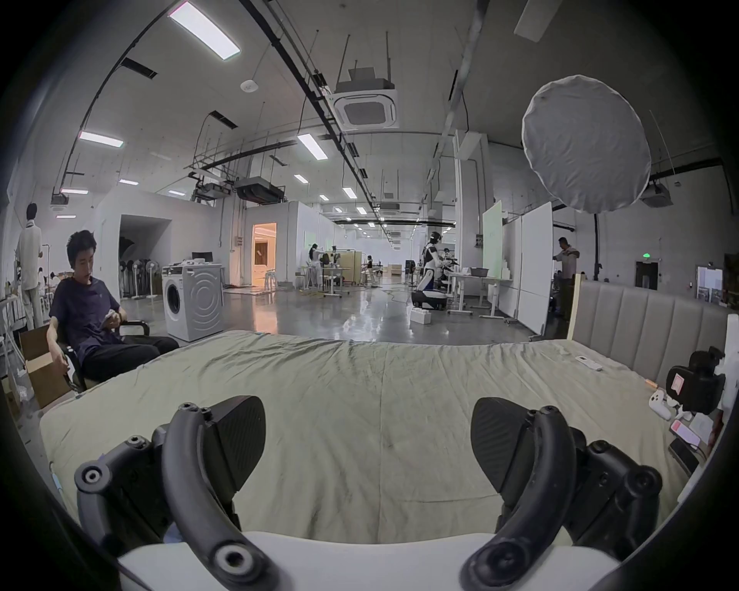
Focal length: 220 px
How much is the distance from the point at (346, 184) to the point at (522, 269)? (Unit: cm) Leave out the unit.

625.8

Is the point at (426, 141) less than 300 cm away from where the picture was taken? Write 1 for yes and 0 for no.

0

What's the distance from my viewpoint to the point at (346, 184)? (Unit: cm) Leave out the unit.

700.8

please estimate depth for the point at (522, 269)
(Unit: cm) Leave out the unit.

292.9

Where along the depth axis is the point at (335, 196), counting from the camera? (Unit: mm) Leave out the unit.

7611

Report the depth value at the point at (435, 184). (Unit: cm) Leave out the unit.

660.2

